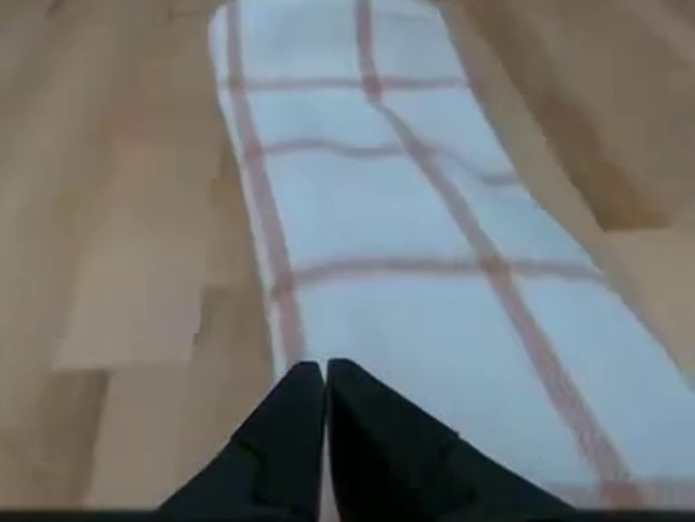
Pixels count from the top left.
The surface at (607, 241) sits 0.217 metres from the camera.
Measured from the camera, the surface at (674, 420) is 0.159 metres away.
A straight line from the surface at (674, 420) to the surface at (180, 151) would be 0.208 metres long.
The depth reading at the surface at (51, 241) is 0.225 metres.
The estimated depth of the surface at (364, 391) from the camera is 0.090 metres.
